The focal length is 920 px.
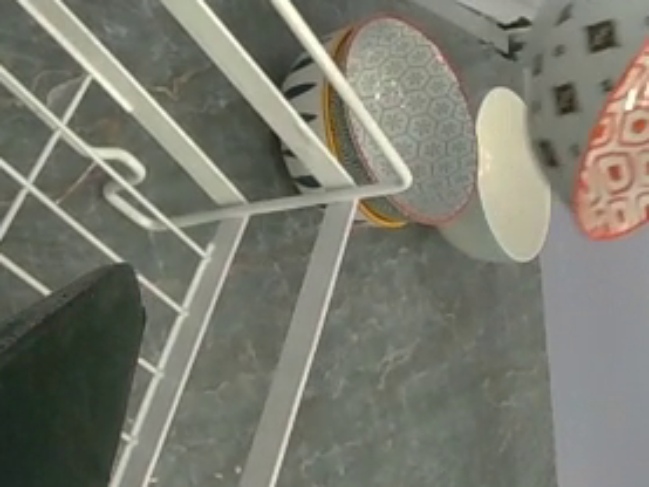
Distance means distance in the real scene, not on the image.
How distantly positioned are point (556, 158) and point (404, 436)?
0.328 meters

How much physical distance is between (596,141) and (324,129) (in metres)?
0.203

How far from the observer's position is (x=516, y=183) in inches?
24.88

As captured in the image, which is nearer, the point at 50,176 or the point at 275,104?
the point at 275,104

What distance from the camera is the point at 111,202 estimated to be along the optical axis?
40.5 cm

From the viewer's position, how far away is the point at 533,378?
74.8cm

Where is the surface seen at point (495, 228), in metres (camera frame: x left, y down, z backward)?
(-0.115, -0.010, -0.606)

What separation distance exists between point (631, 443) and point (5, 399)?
2.406 feet

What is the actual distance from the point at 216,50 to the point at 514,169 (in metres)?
0.369

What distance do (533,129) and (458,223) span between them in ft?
0.939

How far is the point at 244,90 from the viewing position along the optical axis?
0.322 meters

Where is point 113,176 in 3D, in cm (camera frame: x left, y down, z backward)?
(8.9, -2.9, -40.0)

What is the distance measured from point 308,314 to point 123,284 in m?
0.196

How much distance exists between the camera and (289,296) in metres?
0.502

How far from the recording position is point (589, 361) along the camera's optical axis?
0.786m

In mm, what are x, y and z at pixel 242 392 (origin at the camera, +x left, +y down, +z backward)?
(39, 72, -465)

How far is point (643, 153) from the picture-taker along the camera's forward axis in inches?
13.30

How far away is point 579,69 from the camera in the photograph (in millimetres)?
271

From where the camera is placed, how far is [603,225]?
0.321 m

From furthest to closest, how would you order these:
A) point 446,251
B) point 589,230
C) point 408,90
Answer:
point 446,251 > point 408,90 > point 589,230

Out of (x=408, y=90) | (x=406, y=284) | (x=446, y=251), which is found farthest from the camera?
(x=446, y=251)

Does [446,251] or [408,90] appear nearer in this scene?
[408,90]

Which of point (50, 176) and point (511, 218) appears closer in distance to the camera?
point (50, 176)
